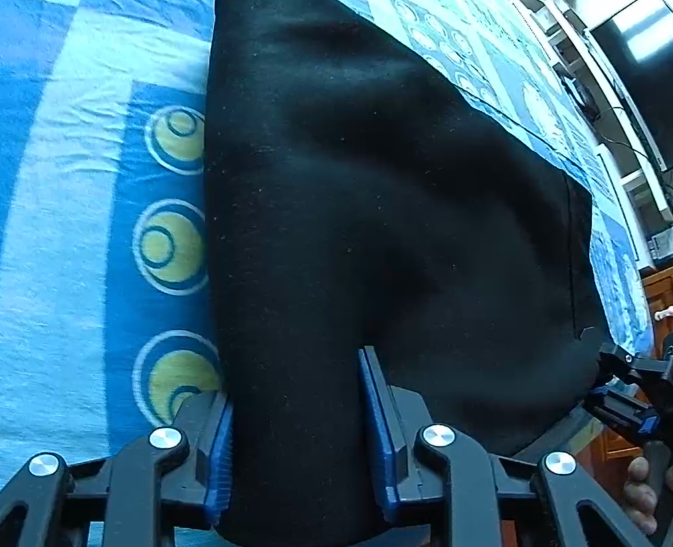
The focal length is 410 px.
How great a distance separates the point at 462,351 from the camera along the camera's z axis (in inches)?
6.48

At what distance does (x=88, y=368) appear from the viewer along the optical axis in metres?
0.11

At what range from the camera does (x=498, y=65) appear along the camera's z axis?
18.81 inches

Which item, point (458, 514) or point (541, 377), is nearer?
point (458, 514)

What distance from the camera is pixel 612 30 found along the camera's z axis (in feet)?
4.71

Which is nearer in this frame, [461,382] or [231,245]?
[231,245]

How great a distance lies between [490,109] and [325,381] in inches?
14.87

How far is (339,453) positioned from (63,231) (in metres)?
0.11

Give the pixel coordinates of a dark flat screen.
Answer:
[669, 82]

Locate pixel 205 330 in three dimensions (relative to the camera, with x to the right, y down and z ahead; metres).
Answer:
(-0.046, 0.020, 0.139)

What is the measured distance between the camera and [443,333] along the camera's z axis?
158 millimetres

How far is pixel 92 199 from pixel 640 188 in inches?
72.73

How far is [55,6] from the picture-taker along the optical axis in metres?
0.13

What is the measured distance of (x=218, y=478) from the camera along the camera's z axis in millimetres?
73

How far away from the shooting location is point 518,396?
0.18m

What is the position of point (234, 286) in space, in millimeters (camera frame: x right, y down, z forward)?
(-27, 4, 106)

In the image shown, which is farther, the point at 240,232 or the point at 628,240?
the point at 628,240

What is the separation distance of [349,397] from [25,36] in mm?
199
